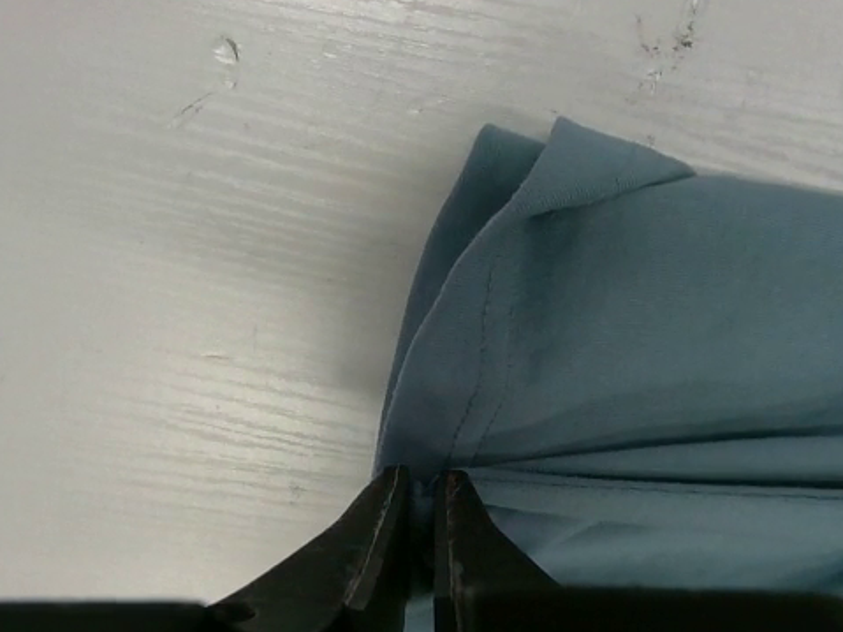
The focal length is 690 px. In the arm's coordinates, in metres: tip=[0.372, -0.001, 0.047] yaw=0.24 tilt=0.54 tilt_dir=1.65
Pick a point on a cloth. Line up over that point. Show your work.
Cloth: pixel (694, 379)
Going straight down, the gripper lands at: (421, 485)
Error right in the picture: about 0.069 m
Error up in the picture: about 0.016 m
Picture right, in the arm's axes = (cos(yaw), sin(yaw)) = (cos(0.24), sin(0.24)) = (0.971, 0.238)
Picture up, in the arm's axes = (-sin(yaw), cos(yaw)) = (-0.238, 0.971)
Move = error right * picture right + error up * picture up = 0.069 * (0.971, 0.238) + 0.016 * (-0.238, 0.971) = (0.063, 0.032) m
Target = tip + move = (0.372, -0.001) + (0.063, 0.032) = (0.435, 0.031) m
Length of the move = sqrt(0.063^2 + 0.032^2) = 0.071 m
Lined up before moving (within 0.02 m)? 0.071 >= 0.02, so no
